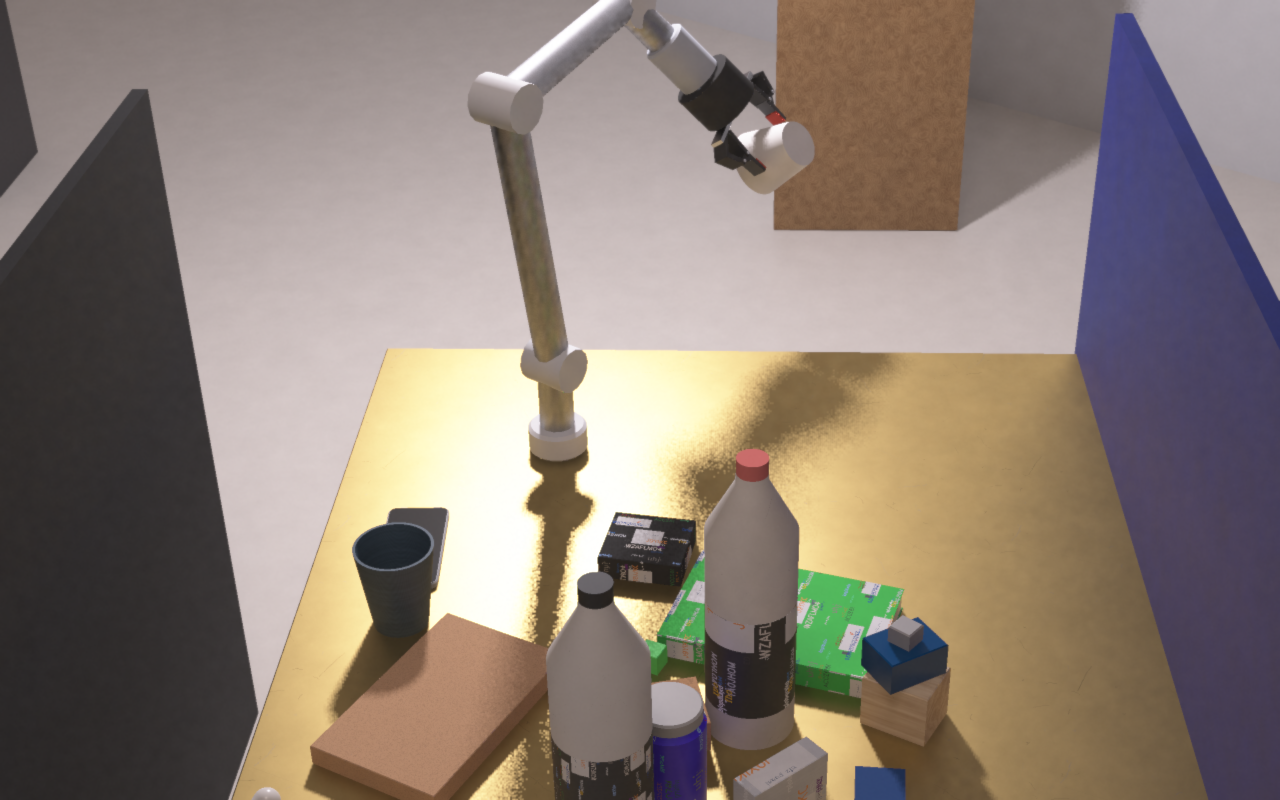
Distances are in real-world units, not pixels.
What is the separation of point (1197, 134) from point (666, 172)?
1.307m

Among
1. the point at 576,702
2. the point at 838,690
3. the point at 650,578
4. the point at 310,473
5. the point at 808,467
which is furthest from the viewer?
the point at 310,473

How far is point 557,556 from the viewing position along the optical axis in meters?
2.018

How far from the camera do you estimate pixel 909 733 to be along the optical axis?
174.4 cm

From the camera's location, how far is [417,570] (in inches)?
73.04

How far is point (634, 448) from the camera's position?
2.201 m

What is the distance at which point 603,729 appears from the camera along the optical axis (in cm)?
149.5

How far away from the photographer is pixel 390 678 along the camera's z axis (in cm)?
181.2

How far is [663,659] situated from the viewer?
1.847 meters

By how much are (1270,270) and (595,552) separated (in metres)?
2.449

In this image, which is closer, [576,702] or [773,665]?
[576,702]

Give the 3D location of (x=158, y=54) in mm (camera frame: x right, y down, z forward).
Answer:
(-1400, -1004, 5234)

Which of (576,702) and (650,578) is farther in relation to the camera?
(650,578)

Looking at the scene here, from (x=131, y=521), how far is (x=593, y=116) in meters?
2.760

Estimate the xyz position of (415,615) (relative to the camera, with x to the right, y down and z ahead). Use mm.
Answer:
(-236, 226, 1891)

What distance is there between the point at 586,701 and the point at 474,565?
55.0 centimetres

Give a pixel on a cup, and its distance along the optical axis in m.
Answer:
(777, 154), 2.360 m

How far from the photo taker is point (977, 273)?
397.4cm
